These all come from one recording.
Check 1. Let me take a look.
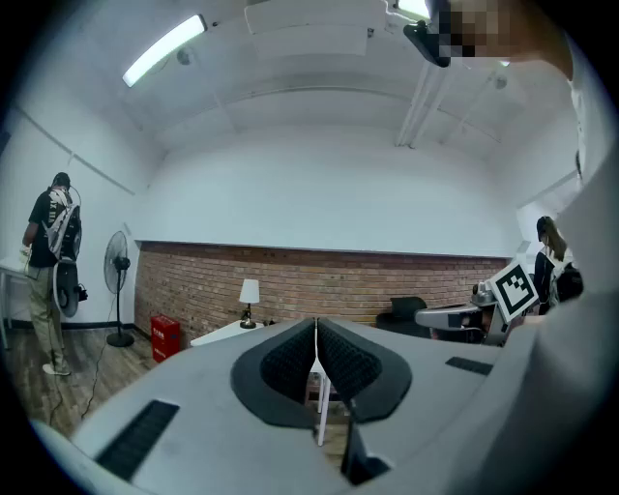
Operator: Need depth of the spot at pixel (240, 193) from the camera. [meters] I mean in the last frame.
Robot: about 1.4 m
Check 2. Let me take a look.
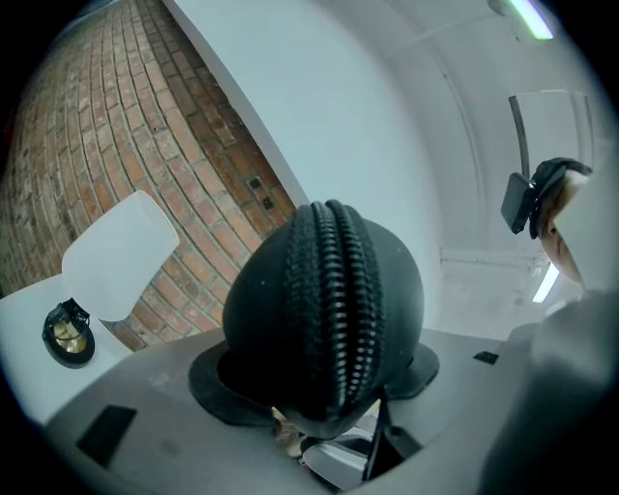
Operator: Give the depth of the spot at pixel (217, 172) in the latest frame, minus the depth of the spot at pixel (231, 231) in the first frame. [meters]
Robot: -0.9 m
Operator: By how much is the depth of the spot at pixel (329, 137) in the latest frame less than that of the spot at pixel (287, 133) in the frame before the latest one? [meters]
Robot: 1.2 m
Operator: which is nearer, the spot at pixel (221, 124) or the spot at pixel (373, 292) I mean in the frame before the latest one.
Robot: the spot at pixel (373, 292)
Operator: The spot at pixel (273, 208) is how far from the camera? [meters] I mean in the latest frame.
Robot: about 0.5 m
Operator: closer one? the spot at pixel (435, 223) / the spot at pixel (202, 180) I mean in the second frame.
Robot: the spot at pixel (202, 180)
